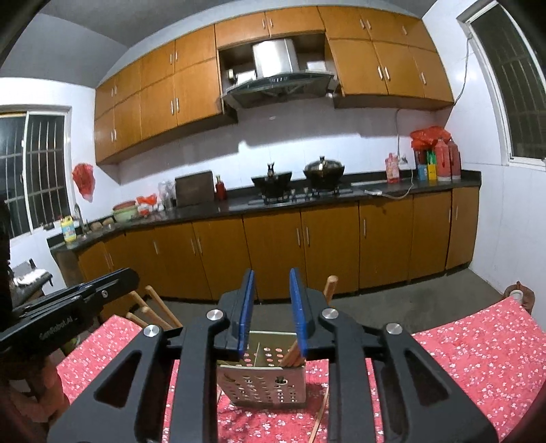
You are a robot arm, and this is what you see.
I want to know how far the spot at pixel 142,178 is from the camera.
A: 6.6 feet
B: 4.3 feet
A
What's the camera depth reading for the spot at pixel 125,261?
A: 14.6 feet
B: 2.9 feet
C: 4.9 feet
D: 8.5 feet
C
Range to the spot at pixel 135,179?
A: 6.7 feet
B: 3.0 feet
A
